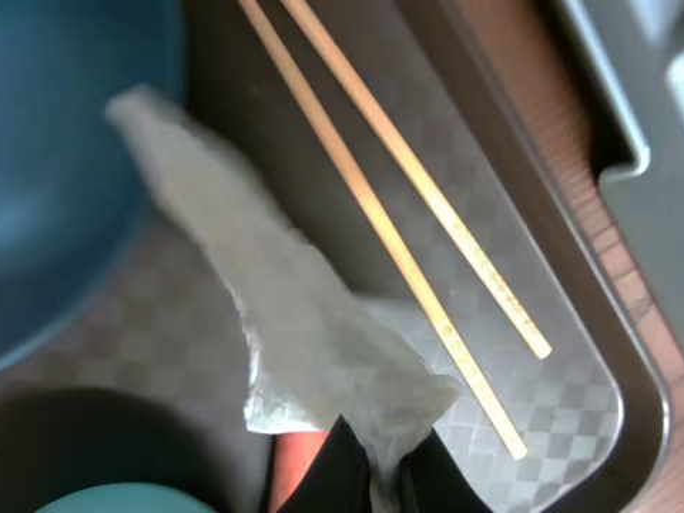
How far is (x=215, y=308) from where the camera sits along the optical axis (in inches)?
7.21

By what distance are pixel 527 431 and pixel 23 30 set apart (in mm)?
248

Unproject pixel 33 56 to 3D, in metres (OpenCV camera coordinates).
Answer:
(-0.103, -0.067, 0.164)

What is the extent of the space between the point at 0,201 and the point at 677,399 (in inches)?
11.78

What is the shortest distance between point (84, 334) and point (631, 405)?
23.4 centimetres

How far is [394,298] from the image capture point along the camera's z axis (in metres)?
0.188

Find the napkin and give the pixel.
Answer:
(284, 308)

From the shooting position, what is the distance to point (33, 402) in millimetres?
183

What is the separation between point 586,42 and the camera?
148mm

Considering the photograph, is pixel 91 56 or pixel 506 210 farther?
pixel 506 210

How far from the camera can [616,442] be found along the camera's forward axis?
207 millimetres

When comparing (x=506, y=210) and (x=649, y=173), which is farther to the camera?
(x=506, y=210)

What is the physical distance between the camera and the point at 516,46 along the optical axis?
0.176 metres

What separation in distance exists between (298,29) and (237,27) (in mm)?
22

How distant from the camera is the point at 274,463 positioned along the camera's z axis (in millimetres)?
195

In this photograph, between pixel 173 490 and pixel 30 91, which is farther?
pixel 173 490

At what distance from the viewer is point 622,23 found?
13.2 cm

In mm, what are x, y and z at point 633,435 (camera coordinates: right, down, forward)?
(136, 83, 203)
